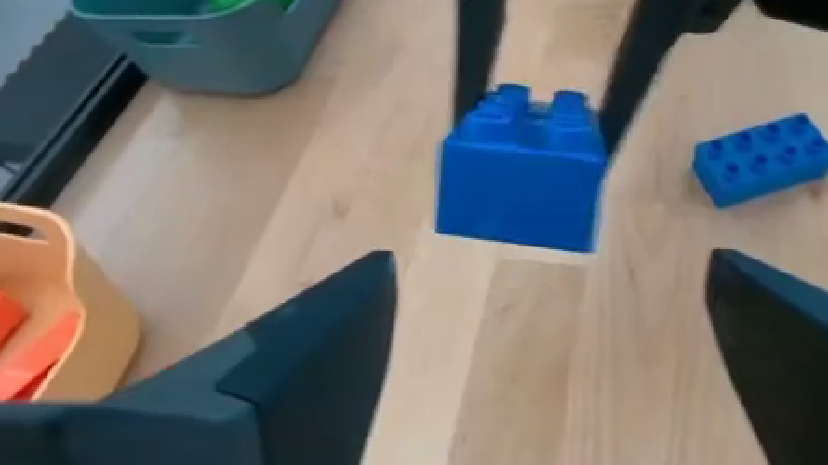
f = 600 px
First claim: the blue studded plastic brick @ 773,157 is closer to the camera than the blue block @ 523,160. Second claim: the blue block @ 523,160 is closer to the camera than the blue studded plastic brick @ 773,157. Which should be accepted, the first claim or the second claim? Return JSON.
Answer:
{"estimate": "the second claim"}
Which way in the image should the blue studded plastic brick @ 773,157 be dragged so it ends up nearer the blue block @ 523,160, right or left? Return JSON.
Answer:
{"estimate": "left"}
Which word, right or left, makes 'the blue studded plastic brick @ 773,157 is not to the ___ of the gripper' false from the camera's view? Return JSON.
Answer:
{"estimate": "right"}
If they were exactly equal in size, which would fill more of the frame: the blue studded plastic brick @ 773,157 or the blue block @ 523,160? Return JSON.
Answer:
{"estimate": "the blue block"}
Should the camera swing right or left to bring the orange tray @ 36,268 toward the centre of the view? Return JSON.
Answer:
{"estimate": "left"}
